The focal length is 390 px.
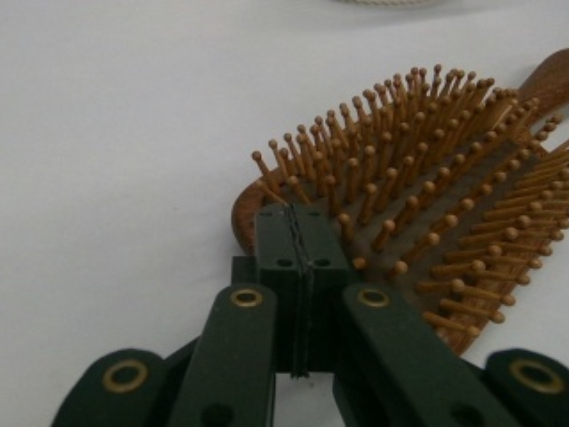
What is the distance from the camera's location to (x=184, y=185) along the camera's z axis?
0.503ft

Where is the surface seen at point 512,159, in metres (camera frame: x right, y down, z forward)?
(0.078, -0.019, 0.141)

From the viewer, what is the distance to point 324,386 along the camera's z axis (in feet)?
0.36

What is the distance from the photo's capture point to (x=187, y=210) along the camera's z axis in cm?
14.6

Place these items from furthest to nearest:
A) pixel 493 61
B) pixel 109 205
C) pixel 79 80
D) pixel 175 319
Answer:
pixel 493 61 → pixel 79 80 → pixel 109 205 → pixel 175 319

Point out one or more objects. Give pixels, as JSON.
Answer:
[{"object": "brush", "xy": [440, 178]}]

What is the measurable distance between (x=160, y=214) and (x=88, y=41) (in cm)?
14.0

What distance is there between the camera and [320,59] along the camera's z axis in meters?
0.23

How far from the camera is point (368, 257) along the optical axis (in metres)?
0.11

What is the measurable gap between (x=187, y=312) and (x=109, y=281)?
0.03m

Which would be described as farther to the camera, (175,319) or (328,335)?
(175,319)

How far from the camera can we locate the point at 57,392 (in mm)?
99

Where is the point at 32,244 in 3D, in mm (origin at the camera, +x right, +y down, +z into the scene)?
(-88, 11, 126)

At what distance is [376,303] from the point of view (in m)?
0.07

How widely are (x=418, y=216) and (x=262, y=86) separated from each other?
0.12 m

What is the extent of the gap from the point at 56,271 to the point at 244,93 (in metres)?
0.12

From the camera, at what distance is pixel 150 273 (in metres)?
0.13

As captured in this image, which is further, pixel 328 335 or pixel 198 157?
pixel 198 157
